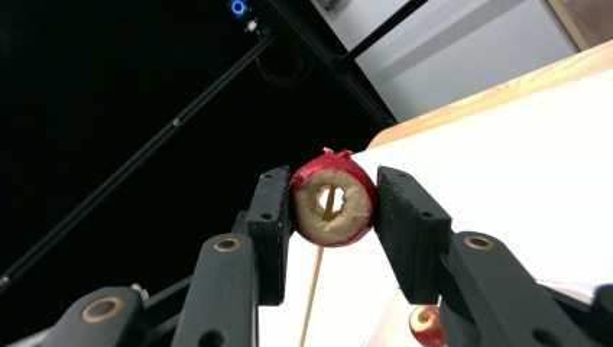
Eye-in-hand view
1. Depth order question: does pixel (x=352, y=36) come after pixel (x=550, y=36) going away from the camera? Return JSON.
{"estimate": true}
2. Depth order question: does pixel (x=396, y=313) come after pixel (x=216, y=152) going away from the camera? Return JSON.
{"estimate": false}
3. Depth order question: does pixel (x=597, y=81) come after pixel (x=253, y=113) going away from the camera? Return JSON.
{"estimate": false}
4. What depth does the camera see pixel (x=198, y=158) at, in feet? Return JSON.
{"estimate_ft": 4.0}
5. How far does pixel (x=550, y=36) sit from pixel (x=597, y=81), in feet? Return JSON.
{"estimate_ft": 4.2}
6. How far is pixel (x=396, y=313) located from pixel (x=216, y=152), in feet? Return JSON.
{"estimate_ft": 3.6}
